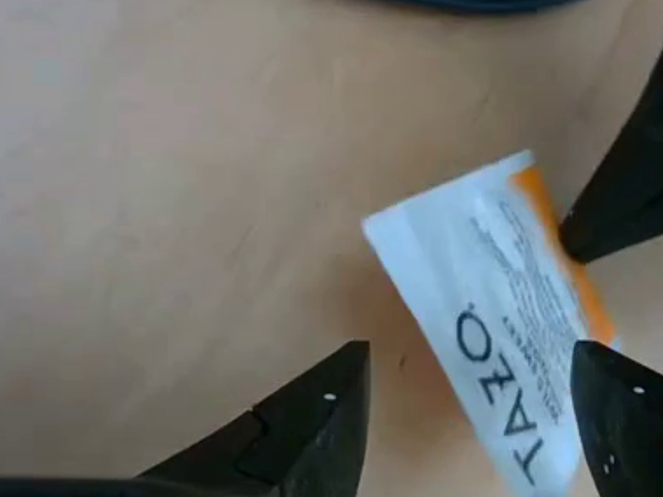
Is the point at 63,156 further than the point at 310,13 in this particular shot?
No

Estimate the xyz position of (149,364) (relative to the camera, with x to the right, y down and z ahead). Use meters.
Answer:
(-0.031, 0.020, 0.101)

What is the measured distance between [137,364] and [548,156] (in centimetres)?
12.7

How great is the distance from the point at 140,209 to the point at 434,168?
0.233ft

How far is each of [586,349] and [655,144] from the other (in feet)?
0.23

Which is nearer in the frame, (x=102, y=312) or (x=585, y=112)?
(x=102, y=312)

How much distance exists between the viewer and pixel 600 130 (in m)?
0.18

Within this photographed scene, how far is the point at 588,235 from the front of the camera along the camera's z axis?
0.15 meters

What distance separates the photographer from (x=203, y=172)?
11.5 cm

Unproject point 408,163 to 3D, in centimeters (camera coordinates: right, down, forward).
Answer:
(1.9, -2.1, 13.9)

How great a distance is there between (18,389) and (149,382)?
0.02 meters

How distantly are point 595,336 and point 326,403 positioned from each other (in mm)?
98

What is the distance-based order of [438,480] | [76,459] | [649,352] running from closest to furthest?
[76,459]
[438,480]
[649,352]

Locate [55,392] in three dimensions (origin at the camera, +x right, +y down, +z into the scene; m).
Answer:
(-0.043, 0.023, 0.094)

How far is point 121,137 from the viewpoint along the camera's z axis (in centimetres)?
10.9

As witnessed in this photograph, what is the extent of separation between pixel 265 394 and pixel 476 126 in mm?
104

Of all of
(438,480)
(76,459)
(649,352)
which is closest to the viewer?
(76,459)

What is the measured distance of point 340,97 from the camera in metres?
0.13

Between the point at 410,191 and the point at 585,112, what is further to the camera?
the point at 585,112

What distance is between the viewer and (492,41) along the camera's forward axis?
0.544 ft

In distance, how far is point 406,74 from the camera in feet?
0.48

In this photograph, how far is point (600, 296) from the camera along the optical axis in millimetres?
161

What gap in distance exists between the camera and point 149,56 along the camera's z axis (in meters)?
0.12
